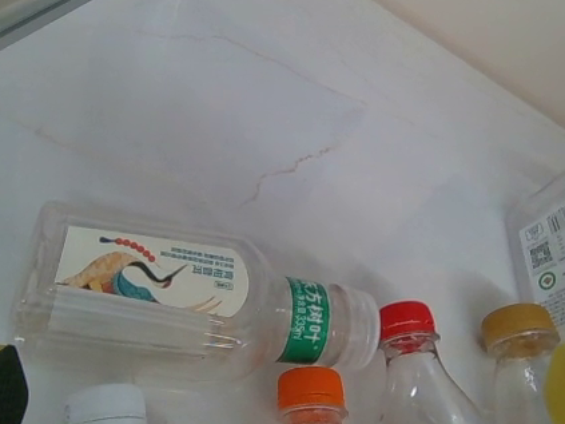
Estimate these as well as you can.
If the column index for the gold-capped bottle at <518, 349> were accidentally copied from the bird-label bottle at <167, 289>, would it be too small or too large, with columns numbered left to right? Answer: Too small
Turn this photo upside down. Is the gripper then to the right or left of the white-capped bottle at <107, 416>? Answer: Left
Would sliding the orange-capped bottle at <310, 396> leftward in the image start closing the horizontal gap to the gold-capped bottle at <518, 349>? Answer: No
Which side of the red-capped bottle at <414, 389>, left or right in the camera view, faces away from the orange-capped bottle at <310, 396>? Answer: Right
In image pixel coordinates, with x growing rightward, does the white-capped bottle at <107, 416> have a smaller x value than the red-capped bottle at <414, 389>? Answer: Yes
Sweeping your gaze up the frame from its lower edge, which would you notice first, the red-capped bottle at <414, 389> or the bird-label bottle at <167, 289>? Answer: The red-capped bottle
